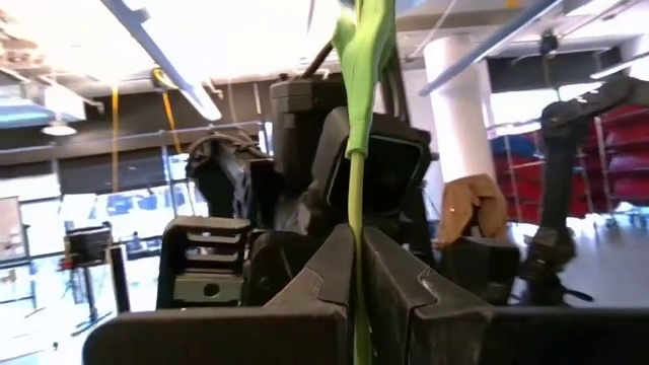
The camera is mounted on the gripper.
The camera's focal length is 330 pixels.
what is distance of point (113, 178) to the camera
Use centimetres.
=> around 378.6 cm
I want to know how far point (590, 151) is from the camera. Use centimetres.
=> around 470.4 cm
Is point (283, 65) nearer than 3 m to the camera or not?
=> no
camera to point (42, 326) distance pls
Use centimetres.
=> around 335.6 cm
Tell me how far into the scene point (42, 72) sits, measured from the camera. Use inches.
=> around 134.9 in
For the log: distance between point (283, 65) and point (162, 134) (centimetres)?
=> around 176.3 cm
